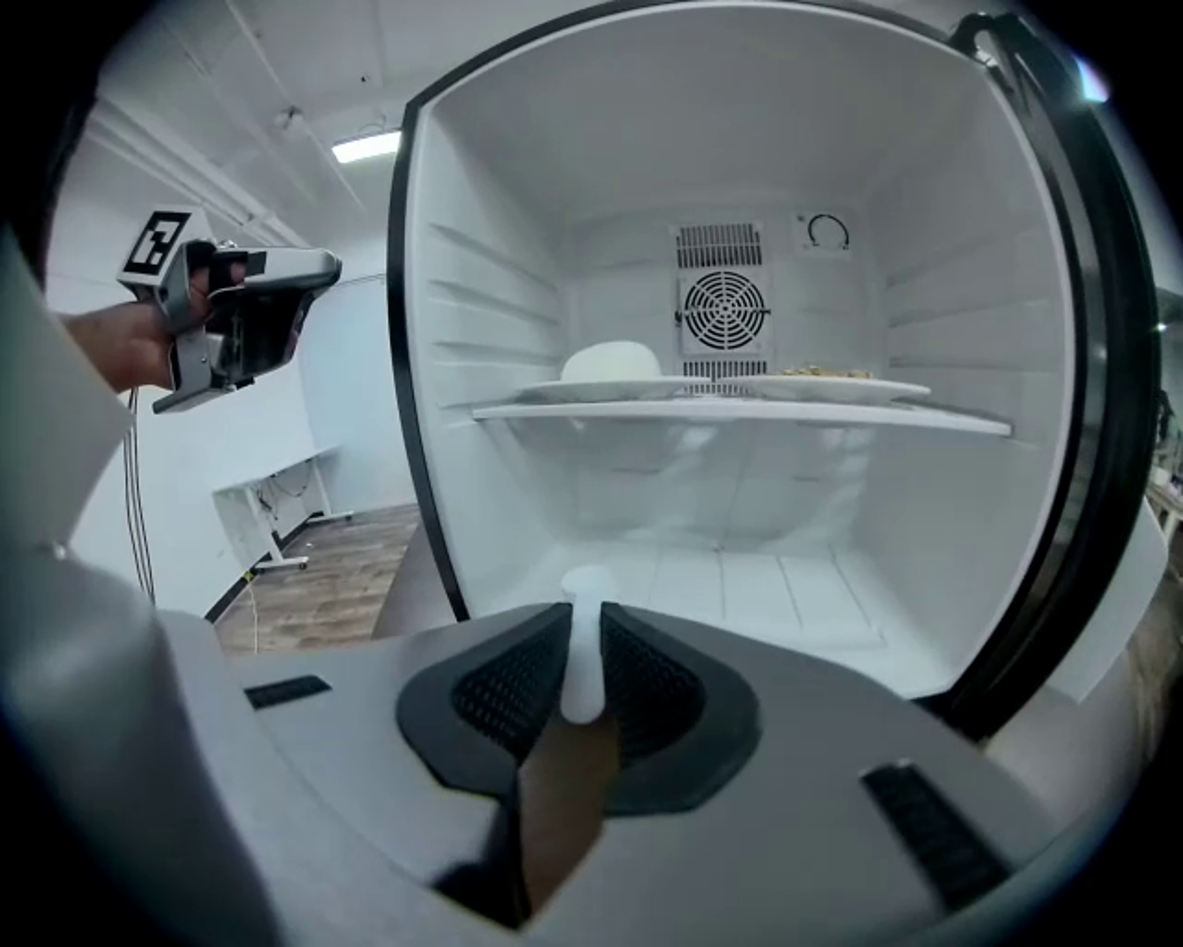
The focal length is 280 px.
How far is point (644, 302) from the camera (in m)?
0.275
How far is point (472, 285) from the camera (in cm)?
16.9
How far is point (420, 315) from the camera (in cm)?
13.8
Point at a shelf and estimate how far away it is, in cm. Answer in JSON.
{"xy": [742, 411], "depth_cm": 12.6}
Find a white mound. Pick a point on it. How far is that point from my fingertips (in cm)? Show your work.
Where the fingertips would meet: pixel (573, 600), depth: about 10.7 cm
White mound: pixel (610, 365), depth: about 19.2 cm
Ahead = object depth - fingertip depth = 19.2 - 10.7 = 8.5 cm
Right of the fingertips: about 2.1 cm
Down from the fingertips: about -12.7 cm
Distance = sqrt(ahead^2 + right^2 + down^2) = sqrt(8.5^2 + 2.1^2 + (-12.7)^2) = 15.4 cm
